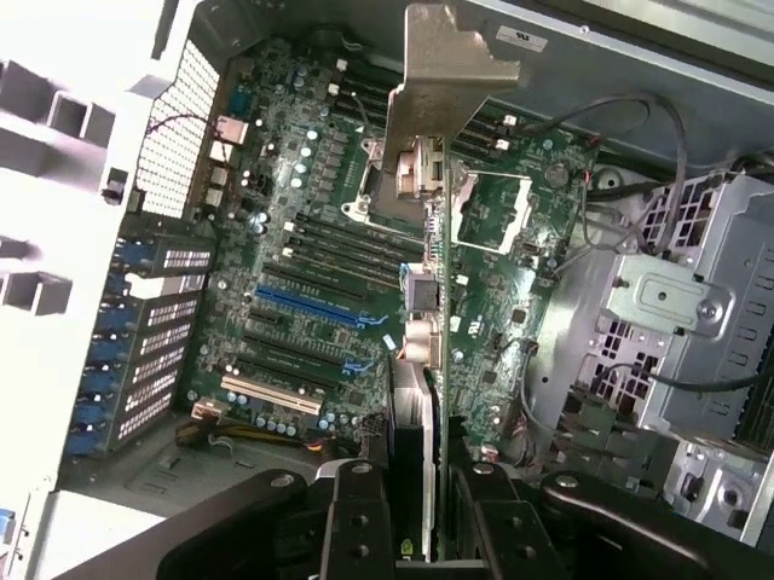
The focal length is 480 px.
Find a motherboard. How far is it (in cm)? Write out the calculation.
Location: (305, 314)
Edge pixels: (200, 213), (544, 308)
Size in the image = √((544 - 200)² + (308 - 213)²) = 357 px
Real size ≈ 30.0 cm
Distance = focal length · real size / size in the image = 480 · 30.0 / 357 = 40.3 cm
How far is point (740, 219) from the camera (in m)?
0.332
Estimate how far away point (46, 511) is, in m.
0.266
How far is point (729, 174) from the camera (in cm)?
33.8
